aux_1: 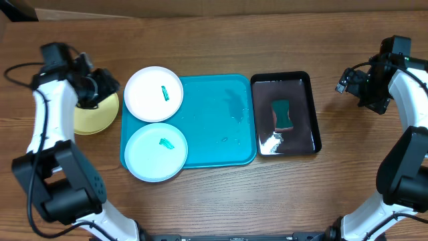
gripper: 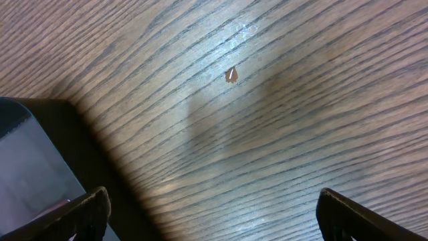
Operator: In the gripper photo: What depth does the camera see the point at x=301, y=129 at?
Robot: 15.7 cm.
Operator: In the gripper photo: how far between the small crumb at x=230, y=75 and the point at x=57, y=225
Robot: 12.8 cm.
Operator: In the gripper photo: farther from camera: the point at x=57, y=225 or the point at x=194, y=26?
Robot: The point at x=194, y=26.
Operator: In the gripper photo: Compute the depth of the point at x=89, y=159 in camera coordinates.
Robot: 17.1 cm.
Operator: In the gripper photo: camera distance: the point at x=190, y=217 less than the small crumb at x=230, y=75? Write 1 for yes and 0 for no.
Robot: 0
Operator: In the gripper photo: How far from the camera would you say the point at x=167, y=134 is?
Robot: 17.7 cm.
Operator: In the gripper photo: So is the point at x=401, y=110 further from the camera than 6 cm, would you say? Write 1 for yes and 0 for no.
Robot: 1
